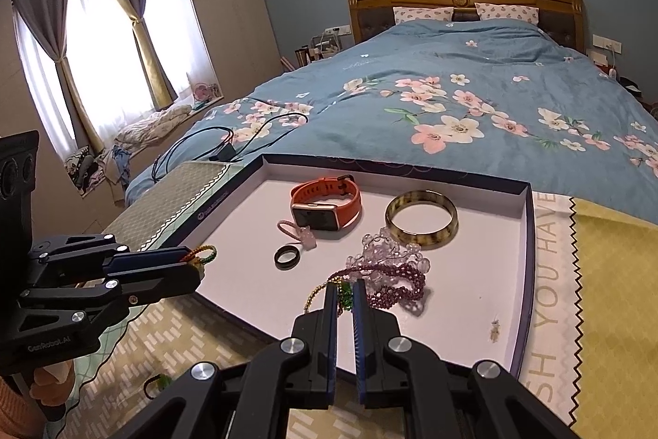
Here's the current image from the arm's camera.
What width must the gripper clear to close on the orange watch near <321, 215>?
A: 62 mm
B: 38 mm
A
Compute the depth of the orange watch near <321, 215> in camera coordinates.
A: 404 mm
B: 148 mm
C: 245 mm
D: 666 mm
C
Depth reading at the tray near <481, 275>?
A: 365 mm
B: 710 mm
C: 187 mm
C
